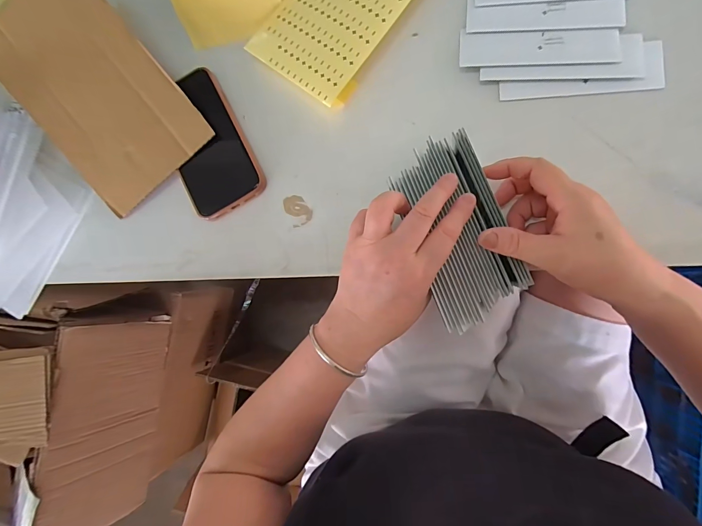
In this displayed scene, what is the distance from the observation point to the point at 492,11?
0.314 m

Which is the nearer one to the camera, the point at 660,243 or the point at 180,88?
the point at 660,243

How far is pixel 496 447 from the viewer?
0.833ft

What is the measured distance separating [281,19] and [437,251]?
0.282m

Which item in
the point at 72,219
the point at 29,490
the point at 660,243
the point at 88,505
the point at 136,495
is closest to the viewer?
the point at 660,243

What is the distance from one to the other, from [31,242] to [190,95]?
0.753ft

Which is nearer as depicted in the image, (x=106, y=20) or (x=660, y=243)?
(x=660, y=243)

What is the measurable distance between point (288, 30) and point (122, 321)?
1.858 ft

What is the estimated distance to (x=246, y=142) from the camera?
35.3 centimetres

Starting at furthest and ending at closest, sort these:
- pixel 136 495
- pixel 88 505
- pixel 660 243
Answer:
pixel 136 495
pixel 88 505
pixel 660 243

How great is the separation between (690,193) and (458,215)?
8.13 inches

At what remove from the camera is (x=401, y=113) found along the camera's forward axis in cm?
32.5

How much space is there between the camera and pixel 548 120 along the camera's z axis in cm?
29.7

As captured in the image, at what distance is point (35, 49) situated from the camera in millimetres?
350

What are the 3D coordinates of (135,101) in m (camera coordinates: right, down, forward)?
(-0.217, -0.163, 0.350)

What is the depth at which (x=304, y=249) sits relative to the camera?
0.338m

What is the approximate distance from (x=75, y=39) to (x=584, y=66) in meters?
0.483

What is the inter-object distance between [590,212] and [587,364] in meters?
0.193

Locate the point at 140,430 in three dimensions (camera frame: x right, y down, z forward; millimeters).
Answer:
(-375, 298, 633)

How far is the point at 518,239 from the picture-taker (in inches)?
9.72

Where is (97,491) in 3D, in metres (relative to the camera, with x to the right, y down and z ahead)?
(-0.408, 0.367, 0.577)

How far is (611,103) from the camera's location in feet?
0.967

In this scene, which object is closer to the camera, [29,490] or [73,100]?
[73,100]
